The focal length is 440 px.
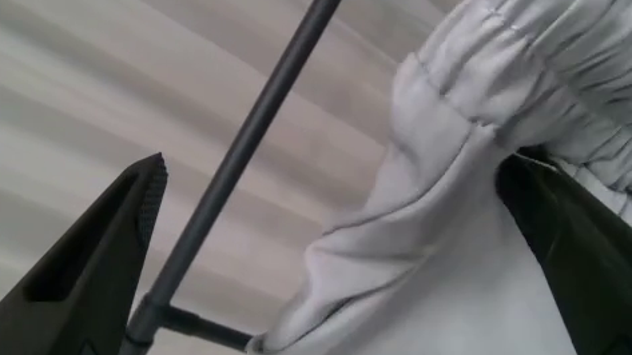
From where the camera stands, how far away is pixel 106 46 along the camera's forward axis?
0.90 m

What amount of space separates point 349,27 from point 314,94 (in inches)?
7.45

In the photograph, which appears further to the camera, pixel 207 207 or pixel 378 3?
pixel 378 3

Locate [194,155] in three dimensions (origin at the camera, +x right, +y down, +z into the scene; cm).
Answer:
(-29.2, -5.2, 101.9)

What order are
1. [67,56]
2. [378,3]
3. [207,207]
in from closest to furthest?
[207,207]
[67,56]
[378,3]

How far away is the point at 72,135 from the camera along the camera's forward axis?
0.90 metres

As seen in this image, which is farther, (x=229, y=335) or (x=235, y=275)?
(x=235, y=275)

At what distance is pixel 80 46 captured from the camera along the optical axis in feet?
2.87

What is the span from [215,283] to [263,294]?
15.4 centimetres

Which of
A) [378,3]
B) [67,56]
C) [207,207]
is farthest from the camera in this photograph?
[378,3]

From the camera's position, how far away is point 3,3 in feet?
2.63

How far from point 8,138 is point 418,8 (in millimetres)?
1020

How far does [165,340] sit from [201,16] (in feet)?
2.78

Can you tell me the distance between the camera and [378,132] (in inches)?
48.47

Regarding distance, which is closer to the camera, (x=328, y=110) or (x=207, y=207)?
(x=207, y=207)

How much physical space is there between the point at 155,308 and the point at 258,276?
0.81 meters

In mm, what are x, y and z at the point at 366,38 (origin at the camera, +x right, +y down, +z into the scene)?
(130, -362, 1123)

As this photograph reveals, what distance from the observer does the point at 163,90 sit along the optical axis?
96.1 cm

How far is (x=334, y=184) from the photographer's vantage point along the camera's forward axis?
4.095ft

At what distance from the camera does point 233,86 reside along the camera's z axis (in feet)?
3.35

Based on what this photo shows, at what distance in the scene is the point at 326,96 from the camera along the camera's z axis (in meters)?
1.15

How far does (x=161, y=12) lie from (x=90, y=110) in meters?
0.26

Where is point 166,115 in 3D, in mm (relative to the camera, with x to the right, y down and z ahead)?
(-344, -142, 973)
